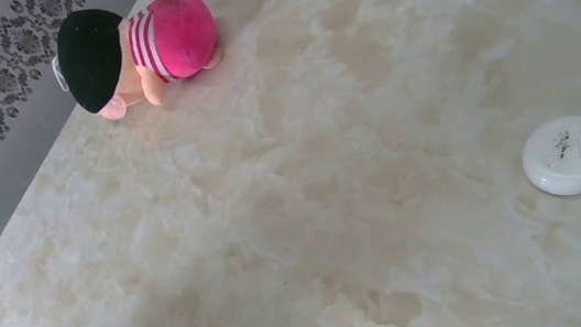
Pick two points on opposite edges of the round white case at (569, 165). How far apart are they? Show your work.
Actual size ~ 4.8 cm
Edge pixels: (569, 116), (569, 195)
Size in the image = 195 - 116 = 79 px
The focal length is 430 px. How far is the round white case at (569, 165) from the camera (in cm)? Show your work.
Distance = focal length * actual size / size in the image = 430 * 4.8 / 79 = 26.1 cm
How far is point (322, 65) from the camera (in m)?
0.39
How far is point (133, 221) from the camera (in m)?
0.45
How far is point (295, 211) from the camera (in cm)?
35.5
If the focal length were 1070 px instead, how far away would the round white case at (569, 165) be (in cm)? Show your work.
Distance = focal length * actual size / size in the image = 1070 * 4.8 / 79 = 65.0 cm
